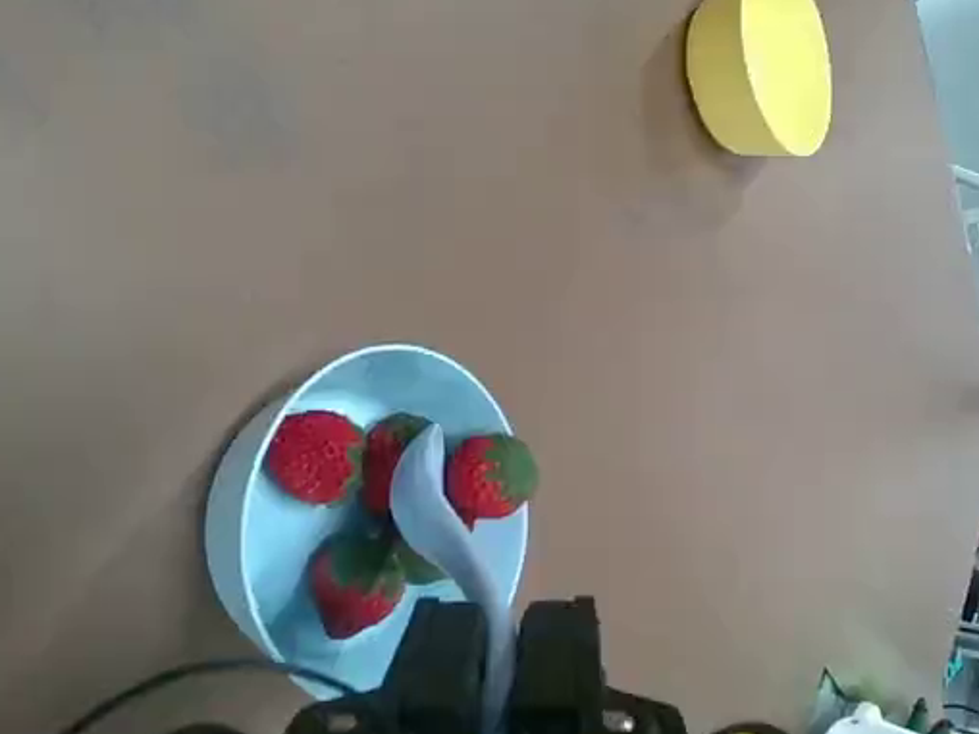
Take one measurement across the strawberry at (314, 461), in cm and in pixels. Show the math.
Real span ~ 3.0 cm
Edge pixels: (311, 501), (318, 411)
Span in the image = sqrt((318 - 311)**2 + (501 - 411)**2) = 90 px
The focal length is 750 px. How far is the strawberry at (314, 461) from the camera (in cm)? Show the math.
Depth = focal length * real span / span in the image = 750 * 3.0 / 90 = 25.0 cm
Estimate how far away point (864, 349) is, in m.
0.662
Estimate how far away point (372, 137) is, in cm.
29.4
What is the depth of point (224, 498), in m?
0.227
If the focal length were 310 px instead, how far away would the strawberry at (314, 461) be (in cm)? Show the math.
Depth = focal length * real span / span in the image = 310 * 3.0 / 90 = 10.3 cm
